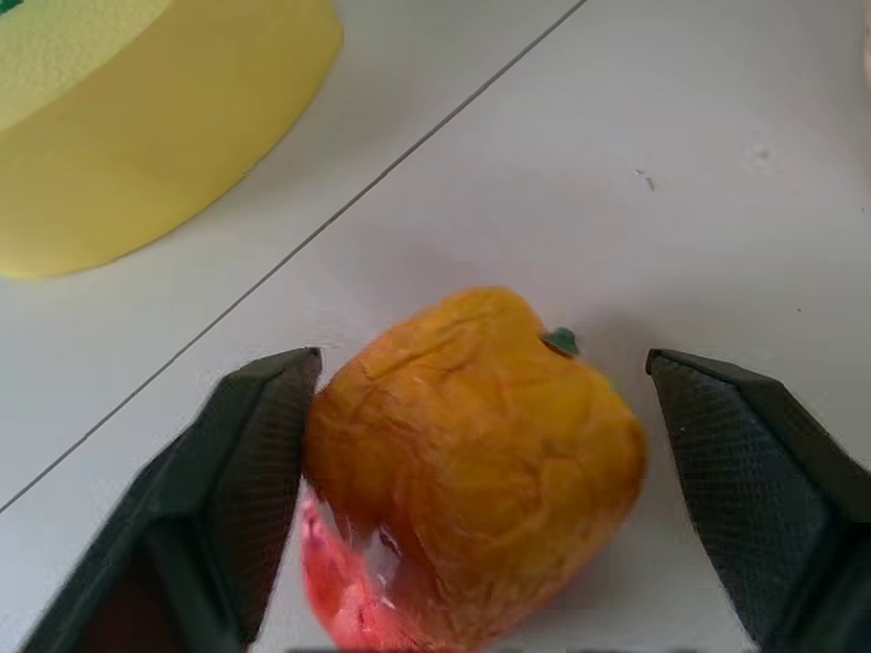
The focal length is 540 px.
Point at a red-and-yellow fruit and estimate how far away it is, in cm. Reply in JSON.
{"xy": [468, 463], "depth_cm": 6.9}
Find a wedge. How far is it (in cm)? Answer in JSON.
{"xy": [138, 123], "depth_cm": 14.3}
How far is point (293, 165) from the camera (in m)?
0.163
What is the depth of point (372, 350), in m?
0.086
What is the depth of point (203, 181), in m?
0.163
